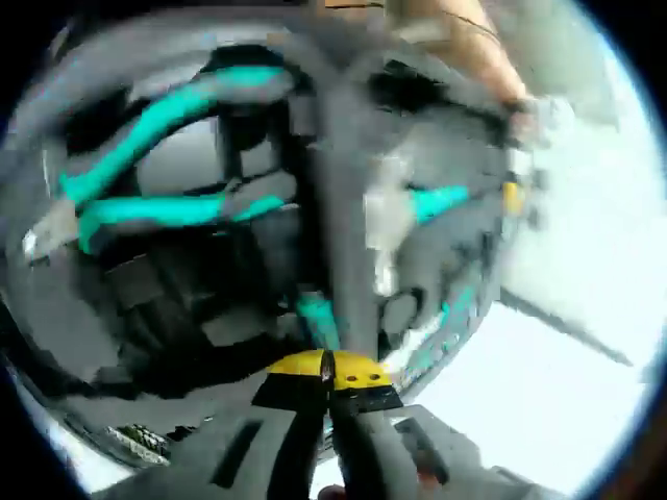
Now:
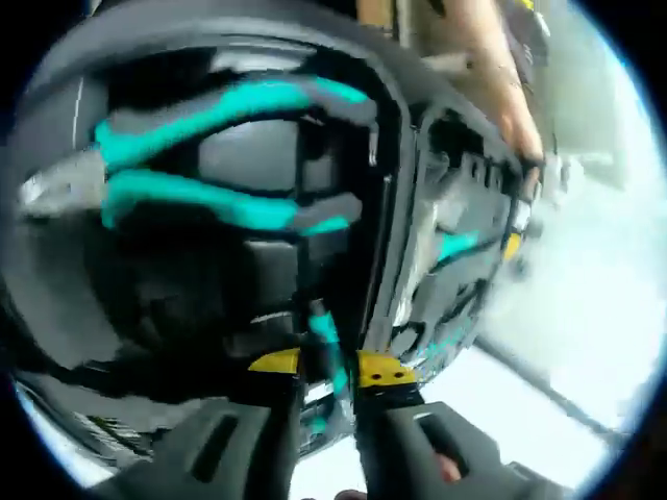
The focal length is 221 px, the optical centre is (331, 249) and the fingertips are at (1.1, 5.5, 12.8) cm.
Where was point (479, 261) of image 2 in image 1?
[476, 214]
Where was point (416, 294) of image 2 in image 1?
[401, 258]
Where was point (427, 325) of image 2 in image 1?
[426, 288]
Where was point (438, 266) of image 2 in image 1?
[420, 225]
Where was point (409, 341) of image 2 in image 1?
[409, 307]
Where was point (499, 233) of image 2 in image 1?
[494, 182]
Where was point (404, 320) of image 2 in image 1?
[394, 286]
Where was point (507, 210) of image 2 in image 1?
[496, 158]
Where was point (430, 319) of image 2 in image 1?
[428, 281]
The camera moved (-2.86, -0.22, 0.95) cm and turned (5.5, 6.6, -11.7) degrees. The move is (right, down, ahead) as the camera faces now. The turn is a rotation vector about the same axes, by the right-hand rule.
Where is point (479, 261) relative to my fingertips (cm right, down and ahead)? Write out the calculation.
Same point in image 1: (476, 214)
Lens distortion: too large to triangulate
Estimated depth ≈ 19.0 cm
Right of the camera ≈ 15.3 cm
Down from the camera ≈ 1.3 cm
Offset = (right, down, depth) - fingertips = (15.3, 1.3, 19.0) - (1.1, 5.5, 12.8) = (14.2, -4.2, 6.2) cm
Between the fingers? no
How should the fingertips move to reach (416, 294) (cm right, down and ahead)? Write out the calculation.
Same point in image 1: (401, 258)
Lens distortion: small
Corrected for the turn = (401, 258) rotated by (-5.5, -6.6, 11.7) degrees = (369, 290)
Shift in x = 369 - 416 = -47 px
Pixels from centre = 369 - 331 = 38 px
Depth = (focal length × move right - pixels from centre × move ahead) / shift = (221 × (-2.86) - 38 × 0.95) / (-47) = (-632.06 - 36.1) / (-47) = -668.16 / (-47) = 14.2 cm
Right of the camera ≈ 5.8 cm
Down from the camera ≈ 3.1 cm
Offset = (right, down, depth) - fingertips = (5.8, 3.1, 14.2) - (1.1, 5.5, 12.8) = (4.7, -2.4, 1.4) cm
Between the fingers? no
